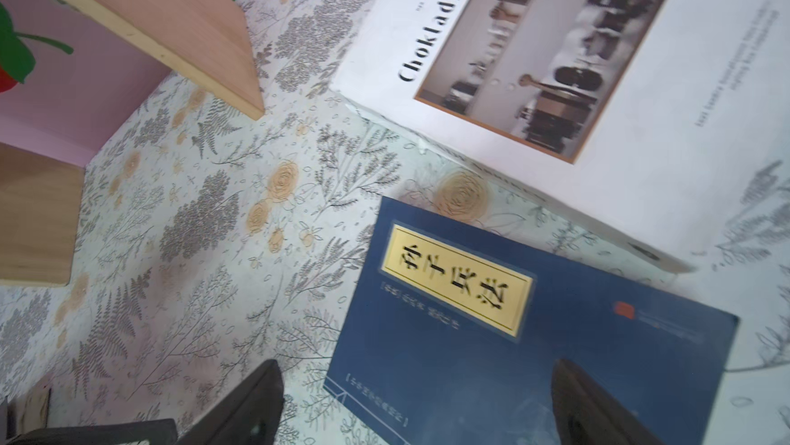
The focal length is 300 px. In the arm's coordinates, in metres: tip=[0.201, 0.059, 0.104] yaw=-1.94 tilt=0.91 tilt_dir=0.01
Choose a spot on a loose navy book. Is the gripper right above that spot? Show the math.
Loose navy book: pixel (528, 362)
Spot straight below the gripper: (479, 354)
Error right in the picture ≈ 0.025 m
Error up in the picture ≈ -0.002 m
Picture right, in the arm's axes = (cos(yaw), sin(yaw)) = (cos(-1.94), sin(-1.94)) = (-0.361, -0.933)
Picture up, in the arm's axes = (-sin(yaw), cos(yaw)) = (0.933, -0.361)
Move = error right × picture right + error up × picture up = 0.025 × (-0.361, -0.933) + (-0.002) × (0.933, -0.361) = (-0.011, -0.023) m
Target = tip + move = (0.201, 0.059) + (-0.011, -0.023) = (0.190, 0.036) m
Length of the move = √((-0.011)² + (-0.023)²) = 0.025 m
Lined up (within 0.02 m)? 0.025 ≥ 0.02, so no
